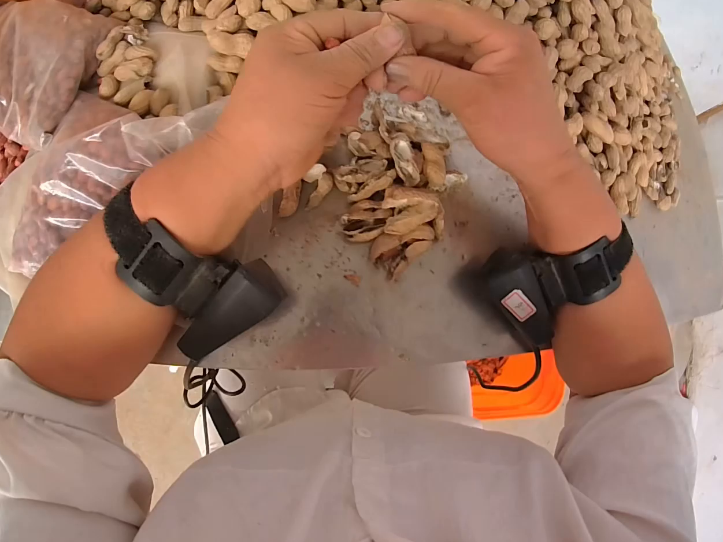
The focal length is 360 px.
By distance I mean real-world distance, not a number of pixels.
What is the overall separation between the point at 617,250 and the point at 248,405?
0.456 meters

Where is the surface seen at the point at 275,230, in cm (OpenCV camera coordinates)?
(-5.8, -2.8, 23.6)

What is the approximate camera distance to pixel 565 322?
0.214 meters

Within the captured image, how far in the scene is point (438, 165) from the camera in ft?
0.746

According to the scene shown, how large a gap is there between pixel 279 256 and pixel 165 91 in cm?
16.1

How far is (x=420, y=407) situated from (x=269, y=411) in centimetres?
20.7

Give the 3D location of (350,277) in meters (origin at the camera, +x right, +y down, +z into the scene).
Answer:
(-0.007, 0.004, 0.236)

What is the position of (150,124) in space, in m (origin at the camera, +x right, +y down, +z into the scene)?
(-0.136, -0.095, 0.186)

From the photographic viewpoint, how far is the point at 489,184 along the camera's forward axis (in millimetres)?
259

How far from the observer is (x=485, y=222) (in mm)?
253

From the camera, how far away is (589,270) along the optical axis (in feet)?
0.588

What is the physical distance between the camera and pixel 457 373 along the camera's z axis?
51.2 centimetres

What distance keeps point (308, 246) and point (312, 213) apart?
23 millimetres

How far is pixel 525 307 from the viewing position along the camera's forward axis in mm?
210

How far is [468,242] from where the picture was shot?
9.85 inches

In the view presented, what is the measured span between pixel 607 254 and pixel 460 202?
0.376 feet

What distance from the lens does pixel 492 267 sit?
0.695 ft

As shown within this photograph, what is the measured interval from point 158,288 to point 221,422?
36.2cm
